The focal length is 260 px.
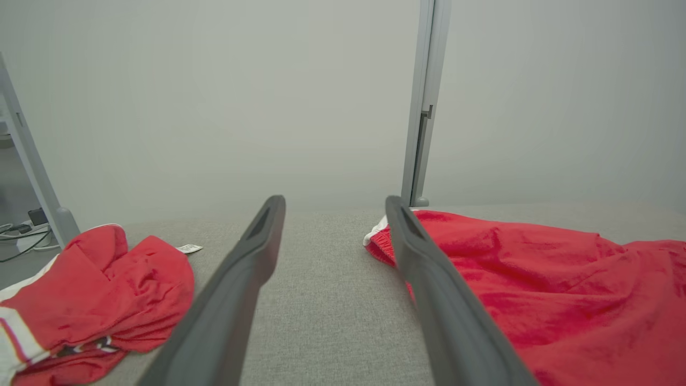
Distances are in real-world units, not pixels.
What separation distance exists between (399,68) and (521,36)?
11.65 inches

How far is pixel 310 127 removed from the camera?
0.654 metres

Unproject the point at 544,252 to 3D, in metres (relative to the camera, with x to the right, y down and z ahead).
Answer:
(0.210, 0.068, 0.265)

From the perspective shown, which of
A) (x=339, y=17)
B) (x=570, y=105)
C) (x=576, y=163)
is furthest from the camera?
(x=576, y=163)

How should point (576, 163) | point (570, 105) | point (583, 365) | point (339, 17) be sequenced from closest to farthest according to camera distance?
point (583, 365), point (339, 17), point (570, 105), point (576, 163)

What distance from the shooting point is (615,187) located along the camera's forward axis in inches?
30.37

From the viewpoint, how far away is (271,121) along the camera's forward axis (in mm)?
643

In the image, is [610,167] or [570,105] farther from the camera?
[610,167]

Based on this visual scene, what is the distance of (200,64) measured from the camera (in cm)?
58.3

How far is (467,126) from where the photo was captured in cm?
67.8

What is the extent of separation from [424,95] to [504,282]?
507mm

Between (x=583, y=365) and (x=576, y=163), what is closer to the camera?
(x=583, y=365)

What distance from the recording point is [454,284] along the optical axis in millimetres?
68

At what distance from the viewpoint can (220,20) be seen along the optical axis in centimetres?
55.1

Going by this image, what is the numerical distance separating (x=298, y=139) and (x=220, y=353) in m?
0.637

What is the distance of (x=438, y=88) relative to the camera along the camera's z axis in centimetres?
63.8

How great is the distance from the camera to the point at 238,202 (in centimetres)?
72.5

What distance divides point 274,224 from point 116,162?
809 millimetres

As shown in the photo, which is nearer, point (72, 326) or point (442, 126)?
point (72, 326)

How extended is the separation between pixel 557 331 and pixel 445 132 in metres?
0.554

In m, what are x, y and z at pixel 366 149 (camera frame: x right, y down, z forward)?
(0.063, -0.098, 0.687)

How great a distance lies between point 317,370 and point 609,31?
0.939 metres

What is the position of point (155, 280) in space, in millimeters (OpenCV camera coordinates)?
(-174, 86, 237)
